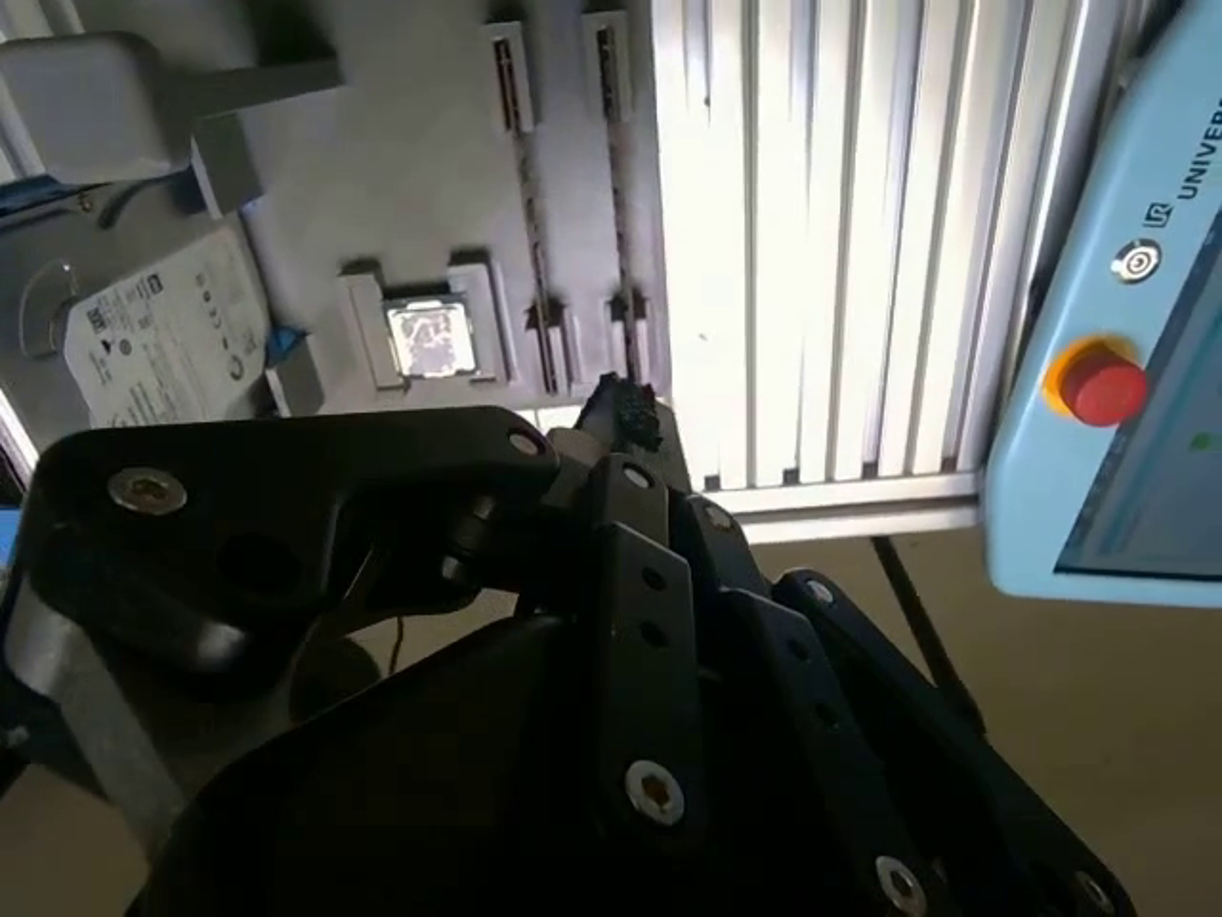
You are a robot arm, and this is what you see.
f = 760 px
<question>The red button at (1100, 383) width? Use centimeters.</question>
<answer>3.2 centimeters.</answer>
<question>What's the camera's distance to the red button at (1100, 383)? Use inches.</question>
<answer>11.8 inches.</answer>
